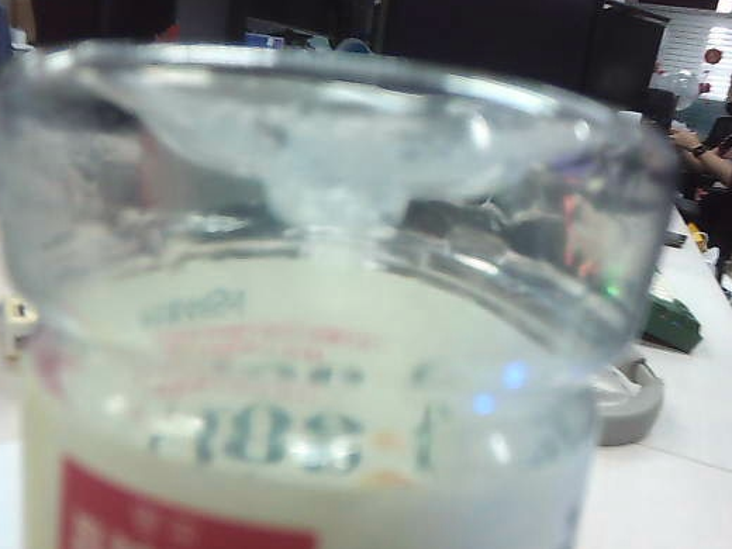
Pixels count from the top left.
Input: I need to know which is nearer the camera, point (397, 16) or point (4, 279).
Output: point (4, 279)
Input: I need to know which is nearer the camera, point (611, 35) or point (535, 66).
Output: point (535, 66)
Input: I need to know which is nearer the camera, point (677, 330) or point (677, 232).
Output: point (677, 330)
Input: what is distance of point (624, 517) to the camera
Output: 350 millimetres
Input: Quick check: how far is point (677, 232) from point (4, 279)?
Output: 1072 millimetres
